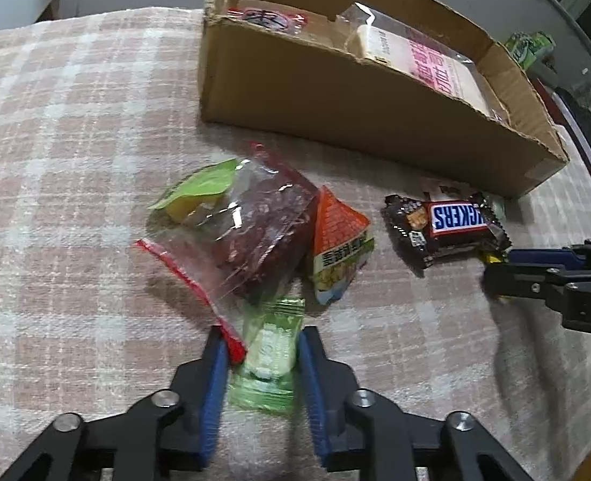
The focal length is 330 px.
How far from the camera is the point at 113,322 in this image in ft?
0.359

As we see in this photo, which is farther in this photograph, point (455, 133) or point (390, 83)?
point (455, 133)

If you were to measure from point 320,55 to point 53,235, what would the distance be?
136mm

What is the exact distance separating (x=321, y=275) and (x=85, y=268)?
0.095 metres

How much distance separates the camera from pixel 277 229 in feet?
0.375

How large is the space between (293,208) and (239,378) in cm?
6.6

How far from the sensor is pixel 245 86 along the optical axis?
0.139 m

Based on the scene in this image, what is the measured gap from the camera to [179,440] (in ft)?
0.207

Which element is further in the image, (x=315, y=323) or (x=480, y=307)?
(x=480, y=307)

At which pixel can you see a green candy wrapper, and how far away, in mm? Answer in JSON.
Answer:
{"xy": [267, 361], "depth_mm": 118}

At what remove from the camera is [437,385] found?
140mm

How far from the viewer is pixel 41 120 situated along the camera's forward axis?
0.431 ft

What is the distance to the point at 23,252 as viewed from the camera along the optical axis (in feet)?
0.347

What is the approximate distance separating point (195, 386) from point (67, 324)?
64 millimetres

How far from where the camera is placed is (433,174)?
0.658 ft

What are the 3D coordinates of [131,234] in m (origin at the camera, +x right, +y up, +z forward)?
(-0.068, 0.003, 0.127)

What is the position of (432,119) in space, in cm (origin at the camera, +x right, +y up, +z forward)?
(7.1, 6.2, 15.2)

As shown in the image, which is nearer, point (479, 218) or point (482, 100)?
point (479, 218)
